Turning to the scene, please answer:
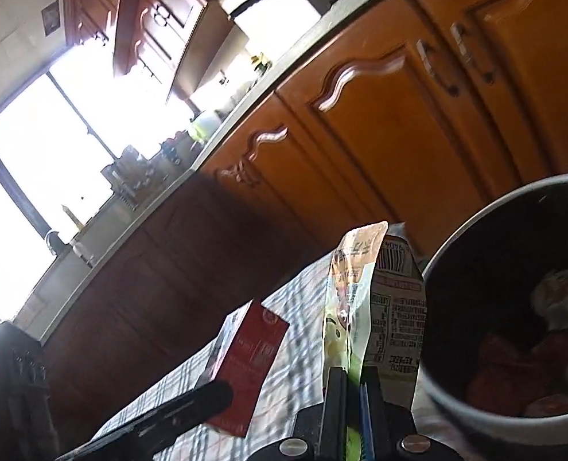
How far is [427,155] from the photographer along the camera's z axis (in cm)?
67.4

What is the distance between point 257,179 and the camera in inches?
50.04

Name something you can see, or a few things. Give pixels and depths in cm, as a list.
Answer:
- bin (559, 431): 9.9 cm
- green pouch (375, 316): 10.7 cm

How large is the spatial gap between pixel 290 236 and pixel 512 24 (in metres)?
1.165

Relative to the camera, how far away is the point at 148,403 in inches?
21.44

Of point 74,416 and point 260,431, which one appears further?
point 74,416

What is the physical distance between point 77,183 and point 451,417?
2371 mm

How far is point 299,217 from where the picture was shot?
1.261 m

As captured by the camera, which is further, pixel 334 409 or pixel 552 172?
pixel 552 172

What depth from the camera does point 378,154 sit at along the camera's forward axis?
773 mm

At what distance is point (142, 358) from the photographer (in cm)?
148.0

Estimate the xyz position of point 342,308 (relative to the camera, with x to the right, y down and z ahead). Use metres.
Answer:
(0.021, 0.028, 0.124)

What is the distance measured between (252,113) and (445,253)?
0.847 metres

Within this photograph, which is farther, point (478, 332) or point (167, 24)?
point (167, 24)

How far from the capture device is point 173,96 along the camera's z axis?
2.105 meters

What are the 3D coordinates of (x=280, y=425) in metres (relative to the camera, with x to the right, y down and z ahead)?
(-0.008, 0.167, 0.272)

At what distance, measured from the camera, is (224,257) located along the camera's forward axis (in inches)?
66.40

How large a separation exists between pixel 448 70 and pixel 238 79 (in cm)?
158.1
